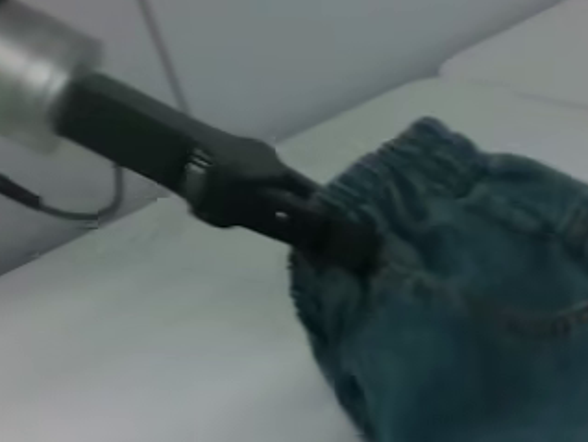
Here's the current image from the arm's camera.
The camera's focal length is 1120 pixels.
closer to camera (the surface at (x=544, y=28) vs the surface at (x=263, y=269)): The surface at (x=263, y=269).
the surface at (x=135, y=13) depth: 79.7 centimeters.
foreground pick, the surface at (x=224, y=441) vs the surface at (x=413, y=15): The surface at (x=224, y=441).
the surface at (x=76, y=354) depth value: 64.8 centimeters.
